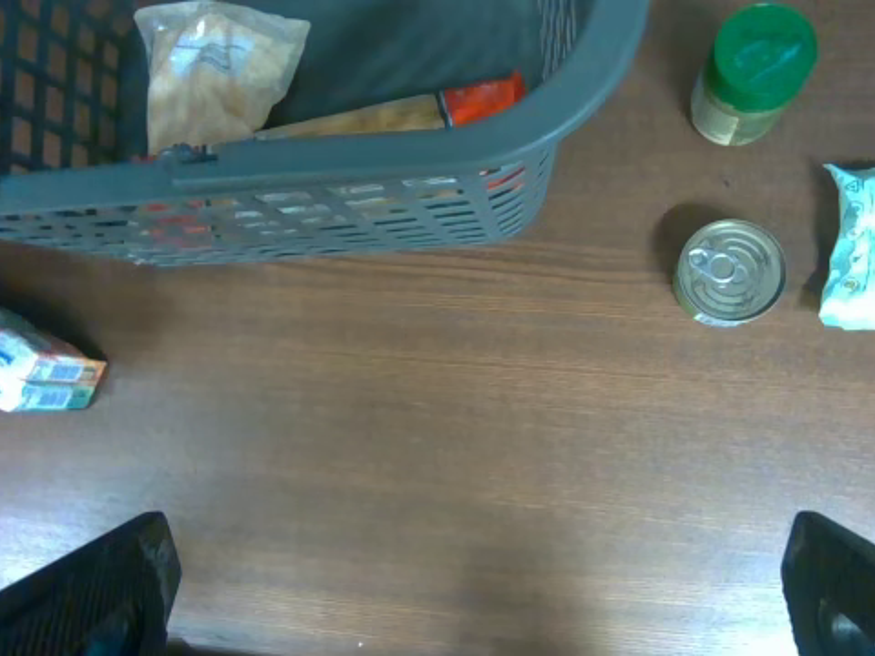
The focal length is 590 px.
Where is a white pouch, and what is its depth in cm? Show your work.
Position in the image: (223, 48)
Edge pixels: (151, 80), (298, 64)
Size in the image = √((298 - 151)² + (80 - 64)²) = 148 px
True size ≈ 12.4 cm
Depth = focal length · true size / size in the image = 590 · 12.4 / 148 = 49.4 cm
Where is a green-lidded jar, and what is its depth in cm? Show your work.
Position in the image: (762, 61)
Edge pixels: (711, 55), (793, 95)
Size in the image = √((793 - 711)² + (95 - 55)²) = 91 px
True size ≈ 6.0 cm
Depth = focal length · true size / size in the image = 590 · 6.0 / 91 = 38.9 cm
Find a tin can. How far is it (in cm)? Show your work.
Position in the image: (730, 274)
Edge pixels: (680, 257), (781, 291)
Size in the image = √((781 - 680)² + (291 - 257)²) = 107 px
True size ≈ 7.4 cm
Depth = focal length · true size / size in the image = 590 · 7.4 / 107 = 40.8 cm
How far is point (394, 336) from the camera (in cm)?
48.8
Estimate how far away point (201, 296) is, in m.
0.515
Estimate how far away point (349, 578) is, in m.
0.469
